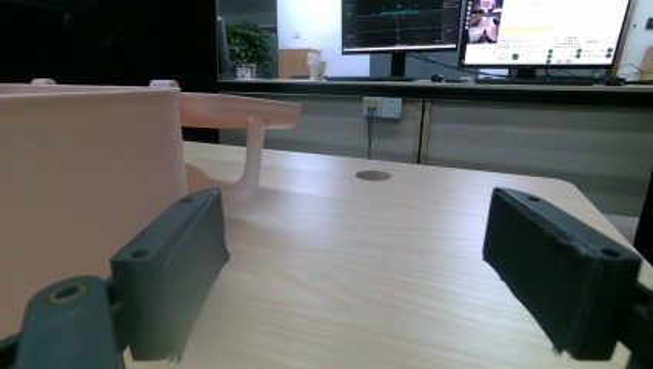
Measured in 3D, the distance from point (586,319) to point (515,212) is 1.1 inches.
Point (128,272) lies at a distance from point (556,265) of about 3.5 inches.
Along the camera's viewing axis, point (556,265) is 2.9 inches out.
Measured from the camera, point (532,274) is 3.2 inches away.
